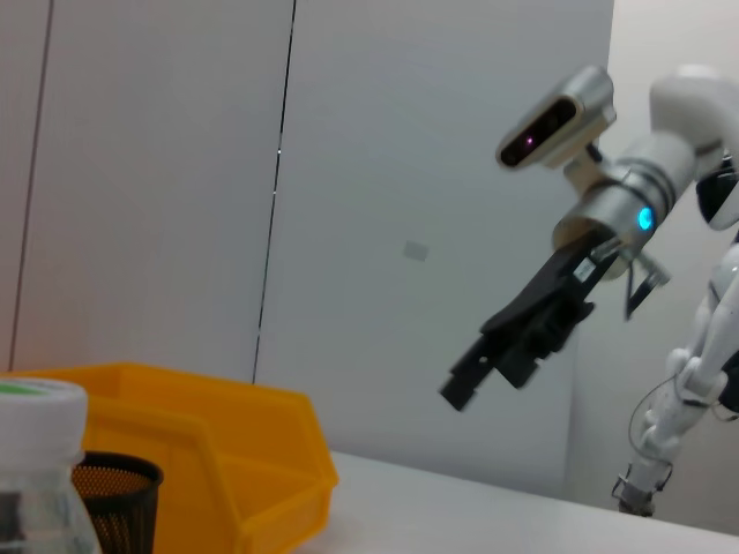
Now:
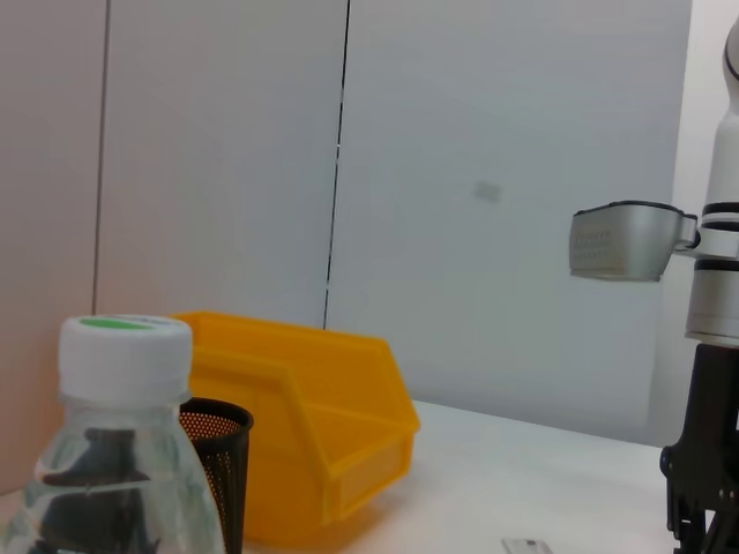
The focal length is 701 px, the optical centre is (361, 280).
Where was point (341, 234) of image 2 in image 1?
[273, 286]
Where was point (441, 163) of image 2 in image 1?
[372, 220]
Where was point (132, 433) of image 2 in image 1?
[19, 494]
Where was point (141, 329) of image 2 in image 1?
[35, 395]
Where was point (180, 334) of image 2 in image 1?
[74, 399]
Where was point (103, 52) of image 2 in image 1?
[35, 108]
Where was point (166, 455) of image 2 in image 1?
[55, 514]
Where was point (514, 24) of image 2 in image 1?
[441, 94]
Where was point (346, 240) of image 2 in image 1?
[279, 292]
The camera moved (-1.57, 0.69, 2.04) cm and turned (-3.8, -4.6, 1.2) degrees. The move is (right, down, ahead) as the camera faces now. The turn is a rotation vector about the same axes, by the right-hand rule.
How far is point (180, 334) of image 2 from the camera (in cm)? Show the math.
Same point in image 1: (74, 399)
Lens distortion: small
With the camera's turn undone = (74, 399) rotated by (3.8, 4.6, -1.2) degrees = (142, 354)
Shift in x = 142 − 180 = -38 px
Pixels from centre = 142 − 361 = -219 px
Depth = (focal length × move right − pixels from centre × move ahead) ÷ shift = (701 × (-1.57) − (-219) × 2.04) ÷ (-38) = (-1100.57 − (-446.76)) ÷ (-38) = -653.81 ÷ (-38) = 17.2 cm
